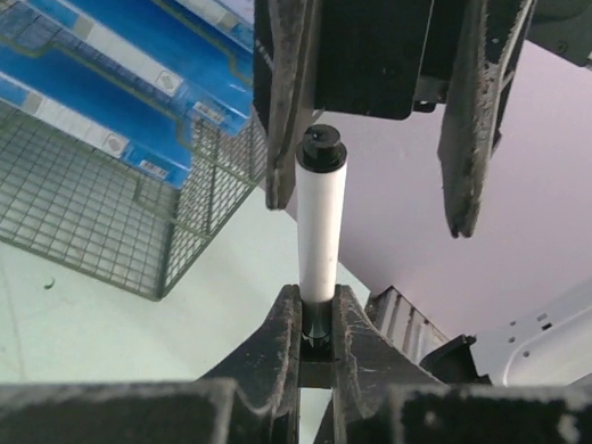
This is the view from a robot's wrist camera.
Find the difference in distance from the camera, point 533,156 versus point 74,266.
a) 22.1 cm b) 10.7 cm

a

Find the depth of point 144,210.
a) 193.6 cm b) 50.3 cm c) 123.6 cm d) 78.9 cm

b

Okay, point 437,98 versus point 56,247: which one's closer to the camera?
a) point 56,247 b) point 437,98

b

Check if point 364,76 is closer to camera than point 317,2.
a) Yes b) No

b

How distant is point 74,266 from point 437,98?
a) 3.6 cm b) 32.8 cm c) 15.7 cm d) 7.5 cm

b

